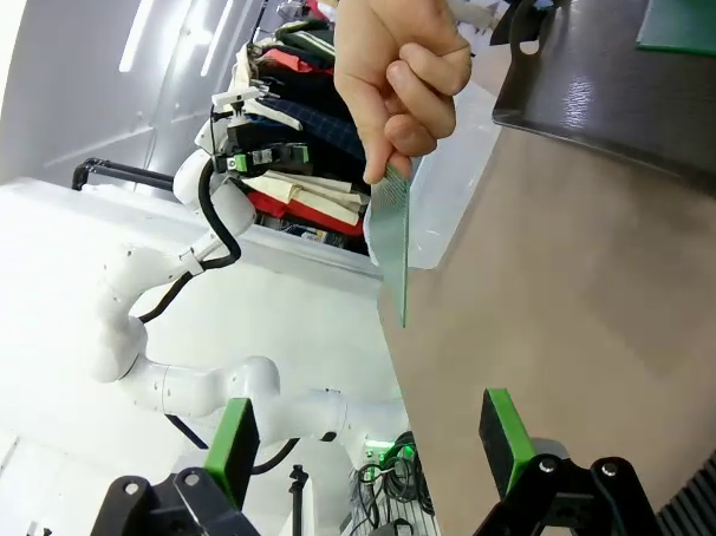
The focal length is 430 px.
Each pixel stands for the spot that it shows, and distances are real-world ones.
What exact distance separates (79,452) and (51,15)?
2.614m

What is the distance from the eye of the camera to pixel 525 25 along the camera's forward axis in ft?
1.436

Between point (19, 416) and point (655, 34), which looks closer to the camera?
point (655, 34)

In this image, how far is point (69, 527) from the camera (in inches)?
77.90

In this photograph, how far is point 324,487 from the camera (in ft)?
4.019

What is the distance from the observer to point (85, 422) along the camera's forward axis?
210.4 cm

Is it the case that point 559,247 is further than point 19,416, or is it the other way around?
point 19,416

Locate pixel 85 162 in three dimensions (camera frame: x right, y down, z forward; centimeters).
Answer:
(-142.9, -56.5, 187.3)

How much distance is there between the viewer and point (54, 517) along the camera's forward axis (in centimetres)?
196.7

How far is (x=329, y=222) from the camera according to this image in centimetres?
207.8

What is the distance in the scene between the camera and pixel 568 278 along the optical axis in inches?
14.87

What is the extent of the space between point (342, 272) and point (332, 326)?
29.5cm

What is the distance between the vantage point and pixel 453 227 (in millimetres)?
646

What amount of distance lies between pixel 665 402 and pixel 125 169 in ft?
7.621

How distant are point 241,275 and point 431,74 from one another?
1.754m

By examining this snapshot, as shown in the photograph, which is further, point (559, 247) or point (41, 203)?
point (41, 203)

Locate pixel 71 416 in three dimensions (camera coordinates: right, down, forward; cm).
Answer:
(-175.8, 89.2, 207.7)

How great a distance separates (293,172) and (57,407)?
6.622 feet

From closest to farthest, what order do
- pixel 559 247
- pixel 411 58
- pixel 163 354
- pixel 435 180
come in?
pixel 411 58
pixel 559 247
pixel 435 180
pixel 163 354

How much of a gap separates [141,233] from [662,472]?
1.947 m

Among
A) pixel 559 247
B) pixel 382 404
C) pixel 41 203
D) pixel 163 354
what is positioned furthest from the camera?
pixel 163 354

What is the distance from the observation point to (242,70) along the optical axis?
5.487 ft

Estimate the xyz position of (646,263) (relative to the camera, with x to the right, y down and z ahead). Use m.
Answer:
(0.231, -0.005, 0.286)
